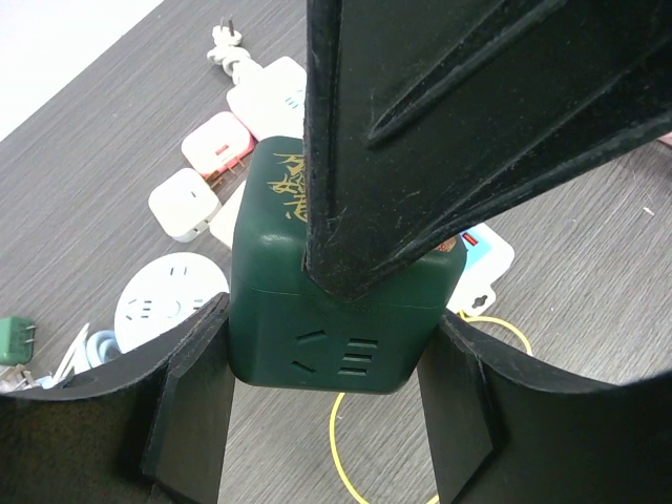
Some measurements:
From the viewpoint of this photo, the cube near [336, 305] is 98 millimetres away.
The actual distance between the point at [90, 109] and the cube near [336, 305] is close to 524 millimetres.
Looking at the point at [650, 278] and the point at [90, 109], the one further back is the point at [90, 109].
